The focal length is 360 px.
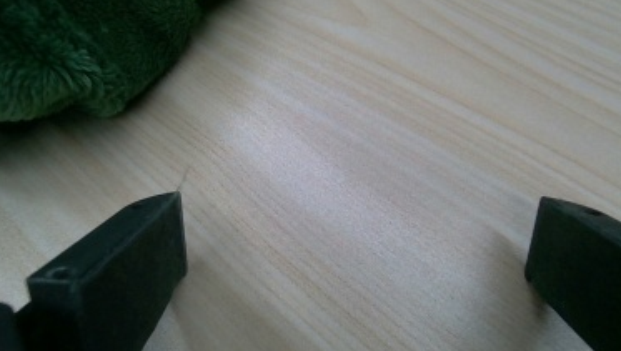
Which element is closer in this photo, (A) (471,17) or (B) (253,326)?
(B) (253,326)

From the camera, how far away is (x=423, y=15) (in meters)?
0.144

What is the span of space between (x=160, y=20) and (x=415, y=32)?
9.3cm

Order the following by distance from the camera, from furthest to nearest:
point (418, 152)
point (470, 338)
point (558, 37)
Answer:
point (558, 37) > point (418, 152) > point (470, 338)

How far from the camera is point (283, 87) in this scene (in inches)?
5.03

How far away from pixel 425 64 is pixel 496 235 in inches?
2.62

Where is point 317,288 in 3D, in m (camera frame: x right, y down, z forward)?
(0.002, 0.030, 0.095)

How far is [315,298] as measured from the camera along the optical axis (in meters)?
0.094

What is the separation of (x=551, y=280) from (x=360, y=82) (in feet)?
0.275

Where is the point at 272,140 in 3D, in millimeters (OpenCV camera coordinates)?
(-12, -11, 117)

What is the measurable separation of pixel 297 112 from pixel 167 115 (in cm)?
4.4

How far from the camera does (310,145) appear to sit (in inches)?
4.57

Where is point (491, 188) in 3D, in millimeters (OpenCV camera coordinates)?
(55, 4, 107)

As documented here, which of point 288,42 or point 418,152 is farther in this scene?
point 288,42

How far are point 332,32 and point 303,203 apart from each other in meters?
0.073

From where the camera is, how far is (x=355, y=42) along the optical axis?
0.451ft

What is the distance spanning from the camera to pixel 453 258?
9.8 cm

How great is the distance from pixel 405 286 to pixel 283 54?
92mm

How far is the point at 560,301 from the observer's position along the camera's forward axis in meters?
0.073

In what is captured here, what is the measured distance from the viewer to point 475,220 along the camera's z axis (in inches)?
4.05

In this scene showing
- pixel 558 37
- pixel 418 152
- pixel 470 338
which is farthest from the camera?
pixel 558 37

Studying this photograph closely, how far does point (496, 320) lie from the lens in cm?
9.0
